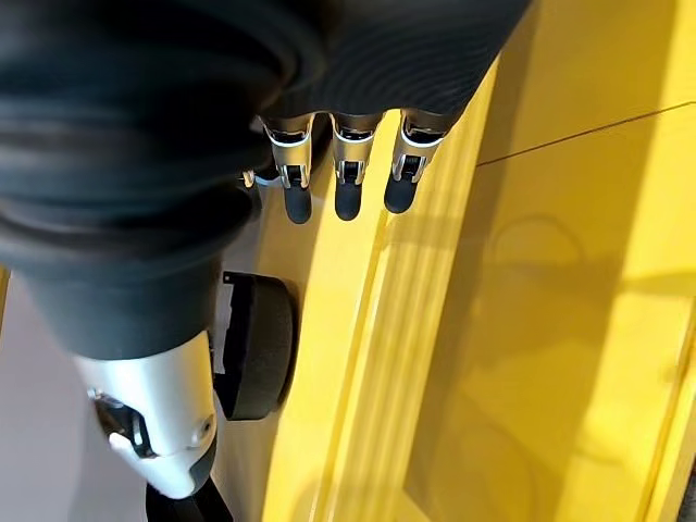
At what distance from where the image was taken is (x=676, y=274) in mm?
252

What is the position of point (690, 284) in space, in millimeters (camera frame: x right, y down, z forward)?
(258, 5, 244)

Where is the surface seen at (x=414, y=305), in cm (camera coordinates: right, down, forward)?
(4.4, 1.5, 18.1)

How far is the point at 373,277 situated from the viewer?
0.589 ft

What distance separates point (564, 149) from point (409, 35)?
1.216 feet

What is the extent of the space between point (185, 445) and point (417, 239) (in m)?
0.139

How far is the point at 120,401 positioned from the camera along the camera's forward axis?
75 mm

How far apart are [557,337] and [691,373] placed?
0.333 feet

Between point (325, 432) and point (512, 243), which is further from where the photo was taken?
point (512, 243)

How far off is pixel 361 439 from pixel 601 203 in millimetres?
300

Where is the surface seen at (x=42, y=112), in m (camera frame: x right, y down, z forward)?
(-0.034, -0.020, 0.040)

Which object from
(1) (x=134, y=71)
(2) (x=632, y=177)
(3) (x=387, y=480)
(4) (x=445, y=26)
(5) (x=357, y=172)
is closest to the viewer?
(1) (x=134, y=71)

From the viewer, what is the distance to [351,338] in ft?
0.599

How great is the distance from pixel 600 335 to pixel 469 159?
0.218 metres

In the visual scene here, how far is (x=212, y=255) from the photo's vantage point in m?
0.061

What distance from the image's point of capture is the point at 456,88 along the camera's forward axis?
0.258 ft

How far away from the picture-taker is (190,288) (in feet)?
0.210

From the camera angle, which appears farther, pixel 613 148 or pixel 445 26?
pixel 613 148

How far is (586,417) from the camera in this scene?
0.293 m

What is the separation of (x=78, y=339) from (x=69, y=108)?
1.67 inches

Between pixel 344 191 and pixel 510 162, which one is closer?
pixel 344 191

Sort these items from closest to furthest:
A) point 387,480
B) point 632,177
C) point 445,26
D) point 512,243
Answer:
point 445,26 < point 387,480 < point 632,177 < point 512,243

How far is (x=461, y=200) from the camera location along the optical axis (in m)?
0.187
